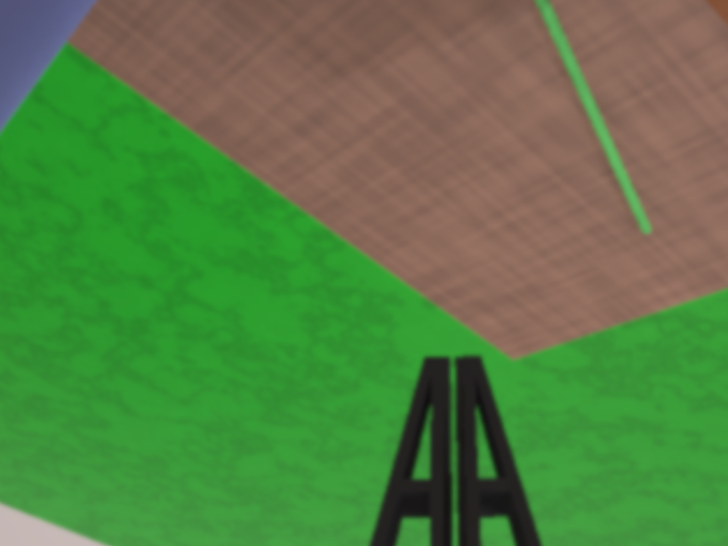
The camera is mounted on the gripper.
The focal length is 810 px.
**Question:** What distance is the surface at (250, 188) from the camera at (meters)? Leave out the unit.
**Answer:** 1.82

**Question:** I'd like to know the distance between the surface at (229, 281) and the surface at (620, 271). In meters, please. Leave out the unit.
**Answer:** 1.92

**Question:** Need the camera-distance difference: the surface at (153, 211) minus the surface at (470, 49). In meters, please. Leave out the unit.
**Answer:** 1.76

**Question:** the surface at (620, 271) or the surface at (246, 58) nearer to camera
**Answer:** surface at (246, 58)

**Question:** Let me know the depth of the surface at (320, 306). In meters, please. Leave out the unit.
**Answer:** 2.16

**Question:** Can you tell if the surface at (229, 281) is more than 0.9 metres away from the camera? Return a boolean.
**Answer:** true

**Question:** What distance is there between the surface at (153, 211) and the surface at (470, 49) (meters)? Leave out the unit.
**Answer:** 1.84

